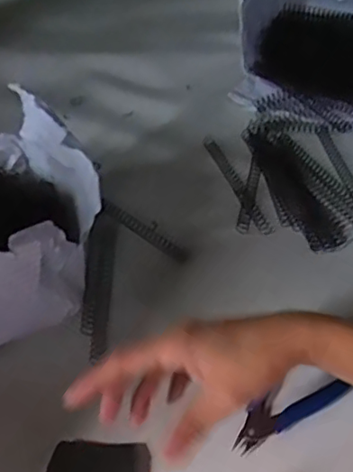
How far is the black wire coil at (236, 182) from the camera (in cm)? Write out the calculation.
Edges: (207, 138), (248, 231)
Physical span ≈ 10.7 cm
Span in pixels = √((248 - 207)² + (231 - 138)²) = 102 px
Focal length ≈ 580 px
Depth = focal length × physical span / span in pixels = 580 × 10.7 / 102 = 60.8 cm
